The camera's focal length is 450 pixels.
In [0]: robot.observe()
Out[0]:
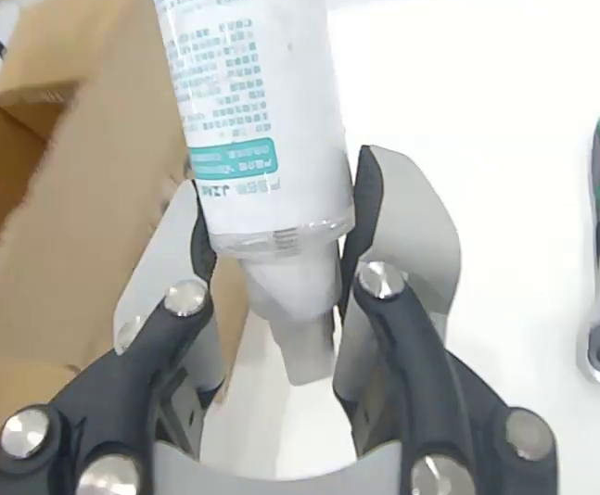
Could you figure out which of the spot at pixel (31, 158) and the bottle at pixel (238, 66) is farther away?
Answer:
the spot at pixel (31, 158)
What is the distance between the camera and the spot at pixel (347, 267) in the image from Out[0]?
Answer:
approx. 11.2 centimetres
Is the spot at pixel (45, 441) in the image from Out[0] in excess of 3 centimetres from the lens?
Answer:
yes
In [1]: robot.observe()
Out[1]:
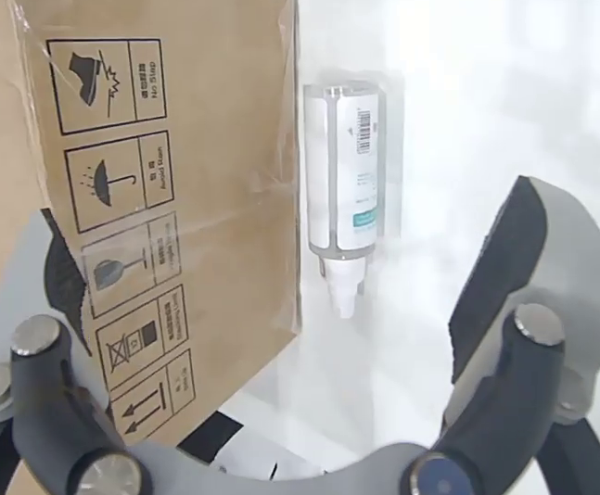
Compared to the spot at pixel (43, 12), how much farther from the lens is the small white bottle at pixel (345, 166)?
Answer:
approx. 9.8 centimetres
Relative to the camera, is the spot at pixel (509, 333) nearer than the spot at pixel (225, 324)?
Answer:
yes
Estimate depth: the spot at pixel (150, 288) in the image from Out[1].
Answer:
approx. 21.0 centimetres
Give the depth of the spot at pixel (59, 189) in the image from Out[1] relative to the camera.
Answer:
approx. 15.6 centimetres
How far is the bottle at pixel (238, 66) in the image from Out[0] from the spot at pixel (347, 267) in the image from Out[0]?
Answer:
approx. 5.4 centimetres
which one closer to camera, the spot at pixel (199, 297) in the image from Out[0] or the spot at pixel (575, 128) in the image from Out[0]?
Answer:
the spot at pixel (199, 297) in the image from Out[0]
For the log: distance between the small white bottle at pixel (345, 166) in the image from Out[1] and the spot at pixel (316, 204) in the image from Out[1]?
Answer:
approx. 3.0 centimetres
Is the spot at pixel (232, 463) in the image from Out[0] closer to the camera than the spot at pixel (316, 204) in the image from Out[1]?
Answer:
no
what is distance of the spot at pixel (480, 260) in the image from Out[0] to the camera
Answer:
approx. 35.6 centimetres
